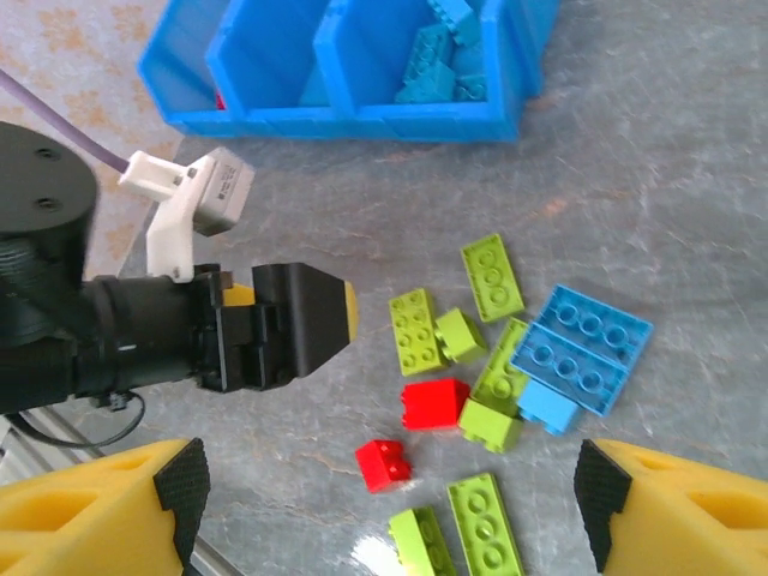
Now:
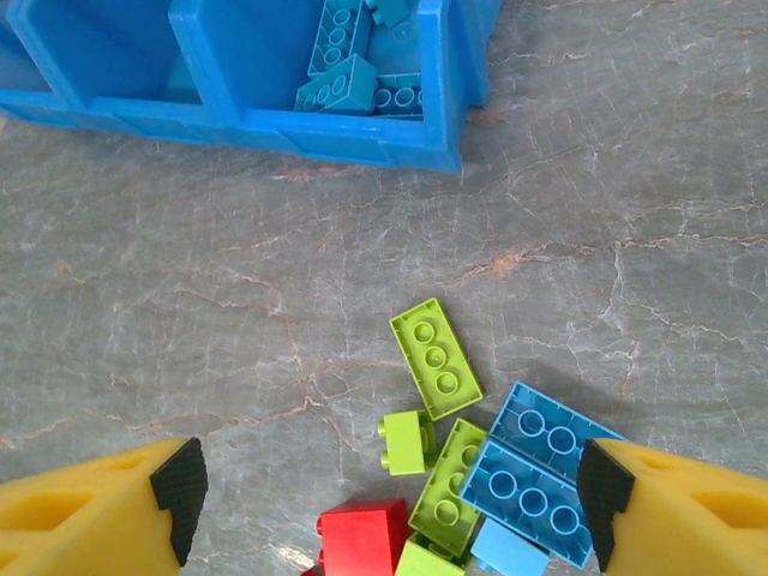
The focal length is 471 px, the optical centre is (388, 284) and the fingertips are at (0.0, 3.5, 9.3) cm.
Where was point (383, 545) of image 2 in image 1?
[450, 403]
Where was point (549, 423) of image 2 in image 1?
[582, 314]
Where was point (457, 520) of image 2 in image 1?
[509, 394]
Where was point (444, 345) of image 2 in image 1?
[500, 268]
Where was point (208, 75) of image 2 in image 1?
[335, 81]
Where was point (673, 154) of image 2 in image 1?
[692, 116]
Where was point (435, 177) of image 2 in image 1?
[499, 150]
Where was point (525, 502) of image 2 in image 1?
[560, 368]
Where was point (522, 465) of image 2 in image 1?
[558, 342]
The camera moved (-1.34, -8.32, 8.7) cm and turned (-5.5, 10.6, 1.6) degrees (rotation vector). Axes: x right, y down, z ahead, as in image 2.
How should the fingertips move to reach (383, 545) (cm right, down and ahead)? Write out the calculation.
In image 1: (450, 403)
Lens distortion: small
Without the rotation = (450, 403) rotated by (5.5, -10.6, -1.6) degrees = (365, 355)
Parallax in y = 355 - 545 = -190 px
Pixels from centre = 355 - 284 = 71 px
Depth = (focal length * move down - pixels from centre * move ahead) / parallax = (471 * (-8.32) - 71 * 8.7) / (-190) = (-3918.72 - 617.7) / (-190) = -4536.42 / (-190) = 23.9 cm
Right of the camera: about -0.3 cm
Down from the camera: about 13.4 cm
From the fingertips = (right, down, depth) - fingertips = (-0.3, 13.4, 23.9) - (0.0, 3.5, 9.3) = (-0.3, 9.9, 14.6) cm
Between the fingers? no
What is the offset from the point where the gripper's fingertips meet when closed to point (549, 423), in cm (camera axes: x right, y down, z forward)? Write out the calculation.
In image 1: (582, 314)
Lens distortion: small
Without the rotation = (582, 314) rotated by (5.5, -10.6, -1.6) degrees = (486, 264)
Parallax in y = 264 - 423 = -159 px
Pixels from centre = 264 - 284 = -20 px
Depth = (focal length * move down - pixels from centre * move ahead) / parallax = (471 * (-8.32) - (-20) * 8.7) / (-159) = (-3918.72 - (-174)) / (-159) = -3744.72 / (-159) = 23.6 cm
Right of the camera = (x - centre x) * depth / focal length = (549 - 388) * 23.6 / 471 = 8.1 cm
Down from the camera = (y - centre y) * depth / focal length = (423 - 284) * 23.6 / 471 = 7.0 cm
From the fingertips = (right, down, depth) - fingertips = (8.1, 7.0, 23.6) - (0.0, 3.5, 9.3) = (8.1, 3.5, 14.3) cm
Between the fingers? no
